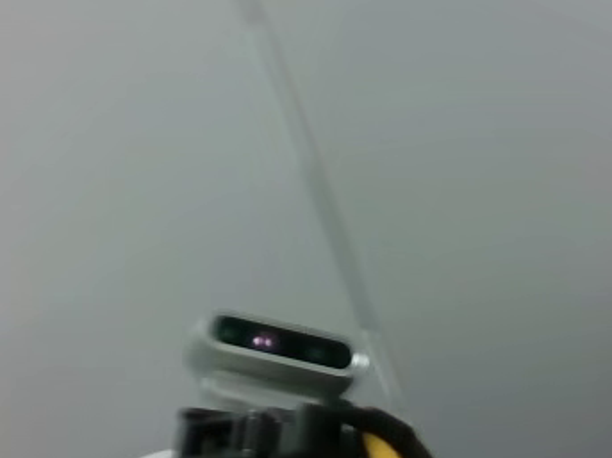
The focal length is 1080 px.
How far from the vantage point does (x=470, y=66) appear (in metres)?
0.826

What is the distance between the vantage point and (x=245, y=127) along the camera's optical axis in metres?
0.809

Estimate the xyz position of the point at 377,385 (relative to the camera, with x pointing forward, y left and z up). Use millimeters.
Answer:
(818, -54, -120)

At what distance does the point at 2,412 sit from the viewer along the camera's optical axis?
31.45 inches

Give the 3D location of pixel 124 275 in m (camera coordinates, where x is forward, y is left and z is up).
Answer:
(0.805, 0.134, -0.034)

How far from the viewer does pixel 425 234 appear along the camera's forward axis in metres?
0.821

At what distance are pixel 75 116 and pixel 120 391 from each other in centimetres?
20.4

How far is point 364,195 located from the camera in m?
0.816

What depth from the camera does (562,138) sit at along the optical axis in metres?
0.838

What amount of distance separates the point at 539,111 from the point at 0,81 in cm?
40.1

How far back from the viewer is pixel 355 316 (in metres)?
0.816

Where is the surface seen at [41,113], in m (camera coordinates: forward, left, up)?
(0.799, 0.190, 0.083)

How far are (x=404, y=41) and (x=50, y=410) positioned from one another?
0.379 meters

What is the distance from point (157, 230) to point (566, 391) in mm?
338

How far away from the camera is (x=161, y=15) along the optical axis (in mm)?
801

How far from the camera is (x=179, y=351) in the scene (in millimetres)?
807

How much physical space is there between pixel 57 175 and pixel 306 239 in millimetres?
186

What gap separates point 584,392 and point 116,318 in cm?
36.4
